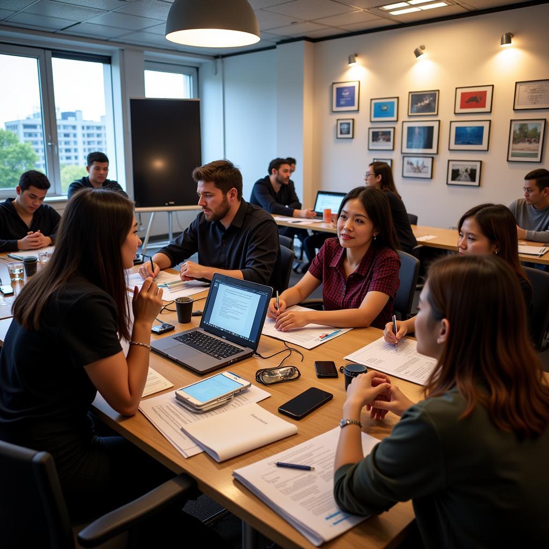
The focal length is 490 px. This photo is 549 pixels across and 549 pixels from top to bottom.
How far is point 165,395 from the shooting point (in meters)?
1.44

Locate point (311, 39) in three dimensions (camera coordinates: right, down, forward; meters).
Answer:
(0.48, -3.04, 6.31)

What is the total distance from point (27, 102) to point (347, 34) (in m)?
4.02

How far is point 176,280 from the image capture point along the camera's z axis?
8.77 ft

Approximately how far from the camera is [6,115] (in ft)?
19.0

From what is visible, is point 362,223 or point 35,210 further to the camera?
point 35,210

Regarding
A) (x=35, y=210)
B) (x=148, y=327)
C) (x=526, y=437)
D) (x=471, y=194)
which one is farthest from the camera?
(x=471, y=194)

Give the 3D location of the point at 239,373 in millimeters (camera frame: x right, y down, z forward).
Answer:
(-114, 323, 1577)

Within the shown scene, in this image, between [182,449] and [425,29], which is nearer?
[182,449]

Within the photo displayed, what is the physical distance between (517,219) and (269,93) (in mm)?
3950

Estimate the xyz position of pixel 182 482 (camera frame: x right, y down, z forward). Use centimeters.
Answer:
(-21, 47, 109)

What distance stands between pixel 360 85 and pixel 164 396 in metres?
5.58

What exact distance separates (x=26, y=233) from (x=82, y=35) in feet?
11.4

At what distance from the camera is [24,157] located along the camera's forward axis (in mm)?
6020

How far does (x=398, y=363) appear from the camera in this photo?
1.63 meters

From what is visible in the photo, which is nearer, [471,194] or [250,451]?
[250,451]

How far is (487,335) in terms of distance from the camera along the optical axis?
0.88m

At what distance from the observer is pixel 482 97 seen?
5133mm

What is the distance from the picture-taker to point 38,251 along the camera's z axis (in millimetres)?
3400

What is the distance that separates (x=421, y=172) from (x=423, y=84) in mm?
982

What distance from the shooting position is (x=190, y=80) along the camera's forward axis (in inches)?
305

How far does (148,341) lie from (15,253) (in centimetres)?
243

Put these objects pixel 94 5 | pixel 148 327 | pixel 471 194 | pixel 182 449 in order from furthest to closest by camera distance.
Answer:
pixel 471 194
pixel 94 5
pixel 148 327
pixel 182 449
